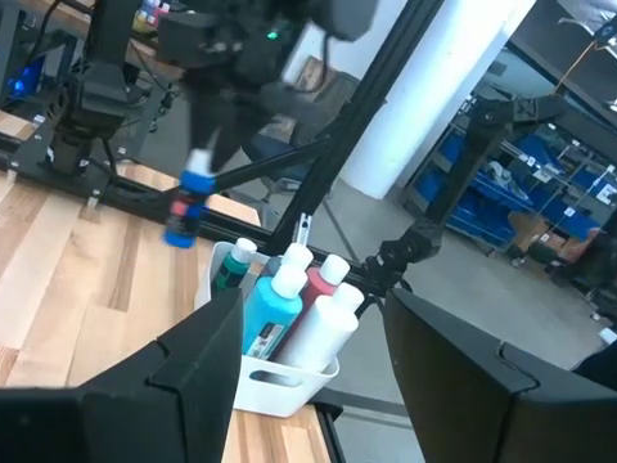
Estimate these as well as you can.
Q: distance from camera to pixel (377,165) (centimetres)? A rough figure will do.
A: Looks like 412 cm.
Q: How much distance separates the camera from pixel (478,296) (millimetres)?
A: I'd estimate 3624 mm.
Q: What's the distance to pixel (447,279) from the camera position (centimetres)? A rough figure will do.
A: The camera is 357 cm from pixel (447,279).
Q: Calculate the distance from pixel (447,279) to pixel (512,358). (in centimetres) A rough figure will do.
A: Approximately 370 cm.
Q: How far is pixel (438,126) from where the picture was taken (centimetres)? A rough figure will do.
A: The camera is 415 cm from pixel (438,126).
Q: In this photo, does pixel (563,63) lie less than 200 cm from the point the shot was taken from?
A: No.
